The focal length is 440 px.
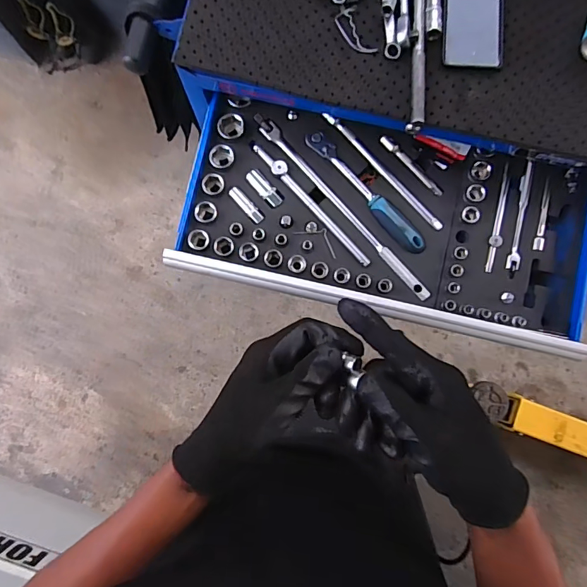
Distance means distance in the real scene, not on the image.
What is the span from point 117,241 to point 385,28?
1.217 meters

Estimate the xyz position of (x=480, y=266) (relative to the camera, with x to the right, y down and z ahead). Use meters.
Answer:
(0.275, -0.039, 0.651)

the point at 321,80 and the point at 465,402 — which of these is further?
the point at 321,80

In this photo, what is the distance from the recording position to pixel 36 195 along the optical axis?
1574mm

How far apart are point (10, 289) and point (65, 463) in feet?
2.085

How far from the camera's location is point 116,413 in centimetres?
148.8

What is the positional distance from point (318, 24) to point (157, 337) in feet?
3.833

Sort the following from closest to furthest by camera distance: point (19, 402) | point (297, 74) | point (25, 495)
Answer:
point (297, 74), point (25, 495), point (19, 402)

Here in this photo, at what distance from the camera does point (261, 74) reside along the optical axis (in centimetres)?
60.1

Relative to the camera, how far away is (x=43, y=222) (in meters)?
1.562

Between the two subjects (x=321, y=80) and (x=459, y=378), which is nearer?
(x=459, y=378)

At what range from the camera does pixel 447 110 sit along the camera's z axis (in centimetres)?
59.5

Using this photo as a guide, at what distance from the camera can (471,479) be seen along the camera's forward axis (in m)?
0.323

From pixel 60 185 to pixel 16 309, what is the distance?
470mm

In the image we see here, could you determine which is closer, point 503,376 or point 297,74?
point 297,74

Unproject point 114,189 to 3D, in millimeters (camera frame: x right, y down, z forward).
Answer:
(-650, -374, 1589)

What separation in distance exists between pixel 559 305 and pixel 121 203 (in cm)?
141.8

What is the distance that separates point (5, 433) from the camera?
1.453 m

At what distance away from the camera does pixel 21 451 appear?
144.7cm

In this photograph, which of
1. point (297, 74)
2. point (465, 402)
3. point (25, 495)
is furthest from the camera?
point (25, 495)

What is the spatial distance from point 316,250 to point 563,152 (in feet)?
1.164

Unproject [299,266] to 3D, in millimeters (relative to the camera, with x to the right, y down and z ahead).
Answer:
(8, -39, 647)

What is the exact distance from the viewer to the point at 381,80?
1.981 ft
